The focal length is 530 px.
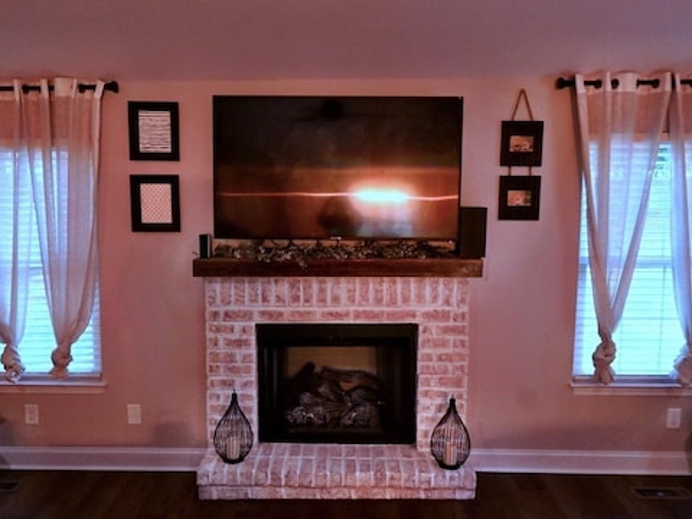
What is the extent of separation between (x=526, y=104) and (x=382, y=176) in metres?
0.88

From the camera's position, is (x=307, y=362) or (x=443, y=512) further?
(x=307, y=362)

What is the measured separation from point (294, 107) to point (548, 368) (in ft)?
6.79

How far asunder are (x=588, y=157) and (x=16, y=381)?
3.45 meters

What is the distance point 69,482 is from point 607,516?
2881 millimetres

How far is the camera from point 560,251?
3.04 metres

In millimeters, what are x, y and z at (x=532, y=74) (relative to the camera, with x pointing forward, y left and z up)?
(2910, -1007, 1002)

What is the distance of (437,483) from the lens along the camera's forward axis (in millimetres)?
2794

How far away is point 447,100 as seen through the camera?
9.57 feet

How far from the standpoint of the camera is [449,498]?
2.81m

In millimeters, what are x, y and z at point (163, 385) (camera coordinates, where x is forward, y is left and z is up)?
(3069, 1073, -741)

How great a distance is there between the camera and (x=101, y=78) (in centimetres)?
284

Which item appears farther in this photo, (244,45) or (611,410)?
(611,410)

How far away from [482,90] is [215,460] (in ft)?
8.20

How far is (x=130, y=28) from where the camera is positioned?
8.24ft

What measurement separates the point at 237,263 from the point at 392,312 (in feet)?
2.94

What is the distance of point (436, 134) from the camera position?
2.92 m

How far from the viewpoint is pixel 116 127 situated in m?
2.91

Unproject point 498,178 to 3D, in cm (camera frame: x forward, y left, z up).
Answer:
(299, -84, 45)

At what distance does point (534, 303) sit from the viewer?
3.07 meters
